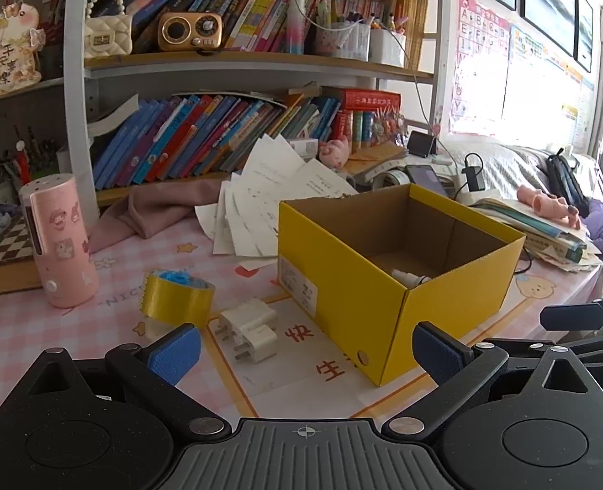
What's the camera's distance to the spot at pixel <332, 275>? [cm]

34.3 cm or so.

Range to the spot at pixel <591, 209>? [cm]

It's about 140.3 cm away.

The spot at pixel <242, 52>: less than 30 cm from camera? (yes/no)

No

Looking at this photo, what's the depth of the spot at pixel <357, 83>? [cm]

I'd say 109.1 cm.

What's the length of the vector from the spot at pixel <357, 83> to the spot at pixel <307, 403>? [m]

~1.087 m

